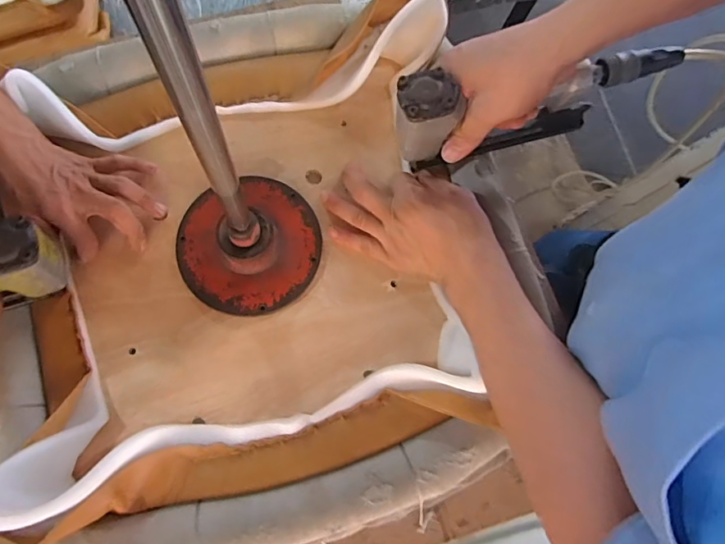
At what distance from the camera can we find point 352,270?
1.655 ft

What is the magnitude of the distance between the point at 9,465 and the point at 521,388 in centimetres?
40.1

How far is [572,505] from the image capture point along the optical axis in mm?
337

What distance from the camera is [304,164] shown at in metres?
0.520

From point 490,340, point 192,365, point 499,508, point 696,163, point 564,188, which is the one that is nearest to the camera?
point 490,340

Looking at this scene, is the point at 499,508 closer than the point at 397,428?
No

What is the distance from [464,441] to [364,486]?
9.8 cm

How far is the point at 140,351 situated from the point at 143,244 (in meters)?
0.107

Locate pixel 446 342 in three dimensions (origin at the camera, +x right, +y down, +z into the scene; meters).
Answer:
(0.078, 0.067, 0.488)

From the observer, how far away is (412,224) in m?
0.468

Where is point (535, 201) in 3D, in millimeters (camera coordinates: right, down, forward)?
(488, -208, 1452)

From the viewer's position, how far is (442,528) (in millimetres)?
511

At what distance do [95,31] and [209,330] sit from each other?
73.2 centimetres

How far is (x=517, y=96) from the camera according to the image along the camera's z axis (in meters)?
0.399

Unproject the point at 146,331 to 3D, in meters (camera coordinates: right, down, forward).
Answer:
(-0.215, 0.058, 0.463)

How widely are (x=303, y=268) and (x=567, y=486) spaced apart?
0.277m

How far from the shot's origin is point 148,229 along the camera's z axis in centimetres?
47.9

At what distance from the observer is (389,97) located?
0.559 m

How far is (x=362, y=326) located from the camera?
1.613 feet

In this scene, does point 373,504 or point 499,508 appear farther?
point 499,508

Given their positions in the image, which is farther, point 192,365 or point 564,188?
point 564,188

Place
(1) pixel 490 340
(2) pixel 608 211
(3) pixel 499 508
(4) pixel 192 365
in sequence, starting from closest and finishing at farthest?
(1) pixel 490 340
(4) pixel 192 365
(3) pixel 499 508
(2) pixel 608 211

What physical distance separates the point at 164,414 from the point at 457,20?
1.020 metres
